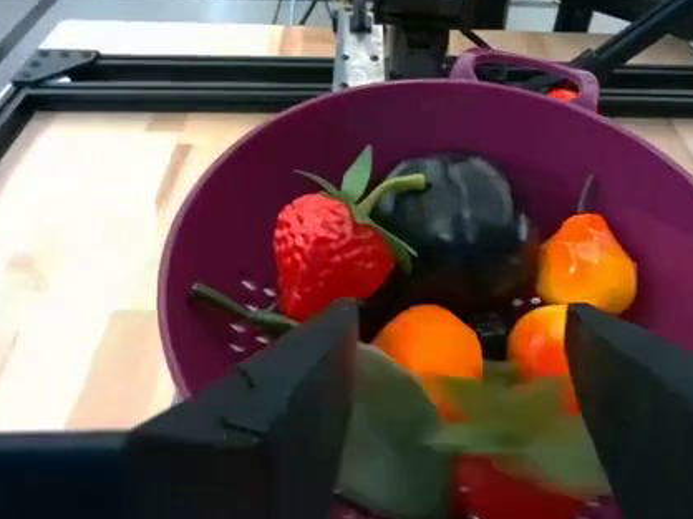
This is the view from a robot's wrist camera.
Suppose a haze effect is added that grows stronger toward the top of the picture; which of the dark round fruit at pixel column 450, row 224 or the blurred leafy strawberry at pixel column 501, row 473 looks hazier?
[1] the dark round fruit [2] the blurred leafy strawberry
-> [1] the dark round fruit
When a scanner sweeps this picture from top to bottom, does it reach the blurred leafy strawberry at pixel column 501, row 473 later than the dark round fruit at pixel column 450, row 224?
[1] yes [2] no
-> [1] yes
